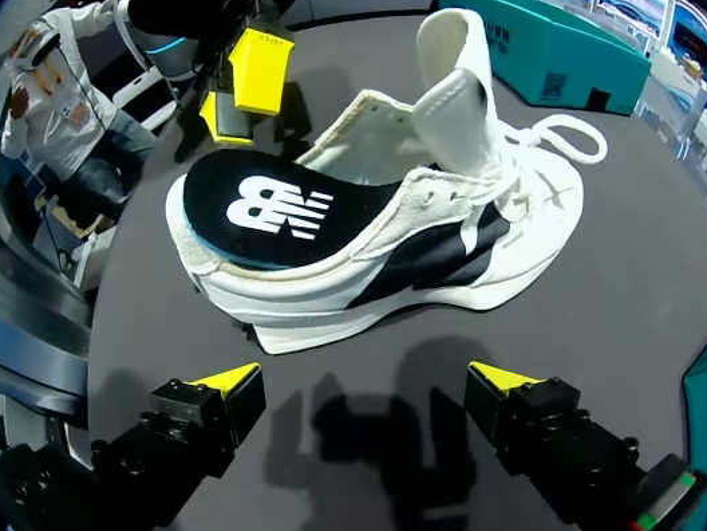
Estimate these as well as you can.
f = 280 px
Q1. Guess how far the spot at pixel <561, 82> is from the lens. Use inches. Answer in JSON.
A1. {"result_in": 10.1}

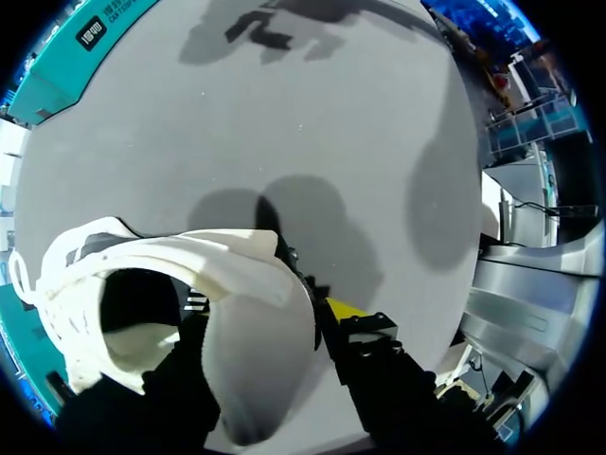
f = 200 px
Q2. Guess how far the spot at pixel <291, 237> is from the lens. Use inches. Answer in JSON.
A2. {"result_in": 6.0}

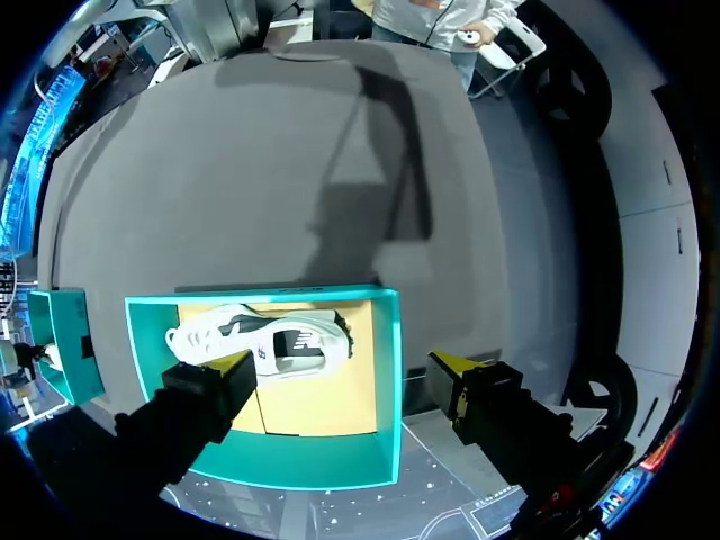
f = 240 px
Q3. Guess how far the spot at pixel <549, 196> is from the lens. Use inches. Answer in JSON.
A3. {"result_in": 51.5}

